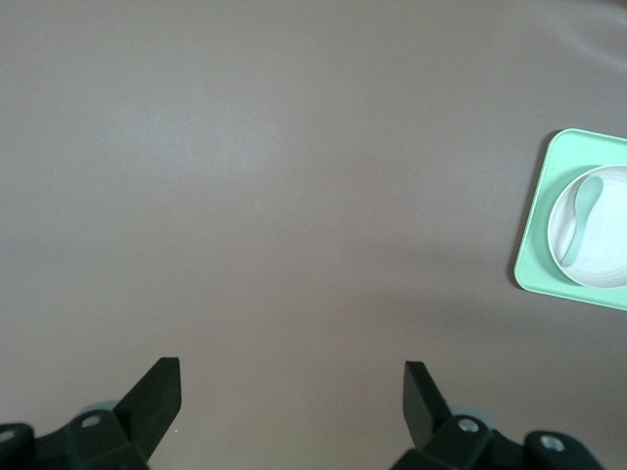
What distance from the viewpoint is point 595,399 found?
2.120 feet

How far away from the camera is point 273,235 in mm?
623

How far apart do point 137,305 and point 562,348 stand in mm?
724

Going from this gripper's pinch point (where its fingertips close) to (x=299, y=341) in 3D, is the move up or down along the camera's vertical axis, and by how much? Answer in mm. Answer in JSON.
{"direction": "down", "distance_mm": 111}

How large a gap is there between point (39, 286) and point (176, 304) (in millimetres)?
236

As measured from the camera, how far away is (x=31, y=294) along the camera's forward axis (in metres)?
0.640

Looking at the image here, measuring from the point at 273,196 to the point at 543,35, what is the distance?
0.488 metres

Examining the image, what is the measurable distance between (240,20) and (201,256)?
1.241 feet

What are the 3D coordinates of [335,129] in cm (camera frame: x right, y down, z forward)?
(3.0, -17.4, 60.3)

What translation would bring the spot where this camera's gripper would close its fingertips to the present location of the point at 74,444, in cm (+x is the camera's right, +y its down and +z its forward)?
(-5.3, -0.9, -6.6)

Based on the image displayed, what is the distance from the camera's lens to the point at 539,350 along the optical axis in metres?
0.639

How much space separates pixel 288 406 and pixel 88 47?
0.673 metres

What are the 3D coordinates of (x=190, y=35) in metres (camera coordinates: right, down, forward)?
(-0.197, -0.318, 0.589)

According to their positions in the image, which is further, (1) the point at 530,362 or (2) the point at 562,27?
(1) the point at 530,362

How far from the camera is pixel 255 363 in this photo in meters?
0.649

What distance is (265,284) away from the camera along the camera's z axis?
0.633 metres

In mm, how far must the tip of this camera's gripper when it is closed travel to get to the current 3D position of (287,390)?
529

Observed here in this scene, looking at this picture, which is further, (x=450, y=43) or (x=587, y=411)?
(x=587, y=411)

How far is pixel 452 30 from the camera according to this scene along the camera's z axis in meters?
0.583

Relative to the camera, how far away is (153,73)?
1.957 feet

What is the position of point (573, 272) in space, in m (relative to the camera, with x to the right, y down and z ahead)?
(0.415, 0.054, 0.608)

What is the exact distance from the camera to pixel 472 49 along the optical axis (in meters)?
0.586

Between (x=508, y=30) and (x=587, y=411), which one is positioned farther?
(x=587, y=411)

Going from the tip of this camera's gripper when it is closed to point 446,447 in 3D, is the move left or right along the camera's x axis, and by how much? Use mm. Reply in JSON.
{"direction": "right", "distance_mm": 44}

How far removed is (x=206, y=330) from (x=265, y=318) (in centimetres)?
10.4
